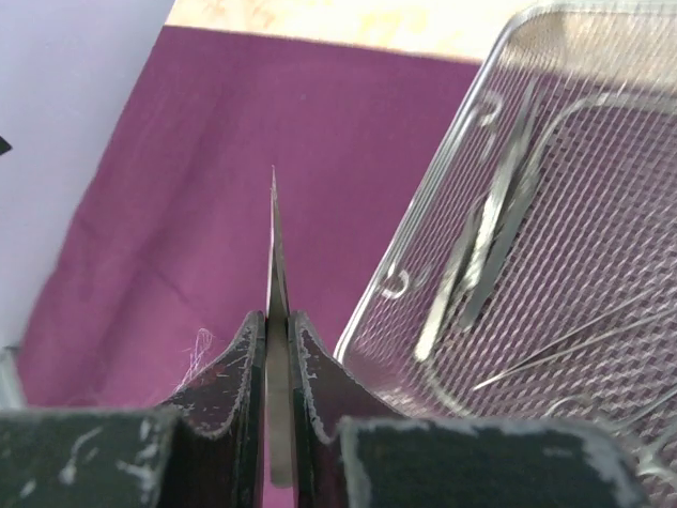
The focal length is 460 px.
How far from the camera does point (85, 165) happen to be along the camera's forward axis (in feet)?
2.377

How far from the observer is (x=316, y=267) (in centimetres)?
39.3

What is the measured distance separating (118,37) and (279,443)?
76.5 centimetres

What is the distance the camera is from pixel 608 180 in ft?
0.925

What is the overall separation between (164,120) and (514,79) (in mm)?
482

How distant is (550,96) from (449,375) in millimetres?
190

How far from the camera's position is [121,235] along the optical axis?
60.4 centimetres

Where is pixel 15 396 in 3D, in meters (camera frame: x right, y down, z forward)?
(-0.511, 0.226, 0.679)

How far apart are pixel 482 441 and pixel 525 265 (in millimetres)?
281

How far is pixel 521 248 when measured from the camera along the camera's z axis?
298 mm

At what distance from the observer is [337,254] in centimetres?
38.3

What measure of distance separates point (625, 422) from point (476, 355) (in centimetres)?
8.1

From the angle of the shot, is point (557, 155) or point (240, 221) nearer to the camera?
point (557, 155)

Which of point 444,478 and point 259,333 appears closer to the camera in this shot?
point 444,478

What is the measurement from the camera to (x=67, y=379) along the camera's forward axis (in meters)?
0.594

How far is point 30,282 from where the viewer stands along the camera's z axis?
0.733 metres

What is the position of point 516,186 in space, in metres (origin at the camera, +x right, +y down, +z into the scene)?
(0.112, -0.043, 0.306)

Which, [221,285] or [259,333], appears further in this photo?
[221,285]

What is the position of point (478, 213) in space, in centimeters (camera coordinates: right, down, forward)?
(9.0, -2.6, 31.0)

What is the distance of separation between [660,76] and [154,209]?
0.508 meters

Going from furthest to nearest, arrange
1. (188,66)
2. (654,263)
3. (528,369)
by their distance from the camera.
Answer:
(188,66), (528,369), (654,263)

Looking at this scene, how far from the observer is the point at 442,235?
0.294m

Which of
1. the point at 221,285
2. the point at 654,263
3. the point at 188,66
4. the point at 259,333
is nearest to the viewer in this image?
the point at 259,333
